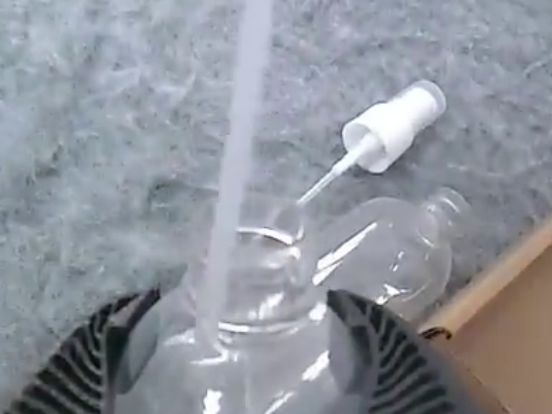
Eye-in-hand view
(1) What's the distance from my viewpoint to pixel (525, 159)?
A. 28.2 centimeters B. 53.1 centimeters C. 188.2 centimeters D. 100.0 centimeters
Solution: A
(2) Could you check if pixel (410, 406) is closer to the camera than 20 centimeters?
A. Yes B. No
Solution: A
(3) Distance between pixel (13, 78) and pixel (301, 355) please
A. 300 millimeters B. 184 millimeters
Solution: B
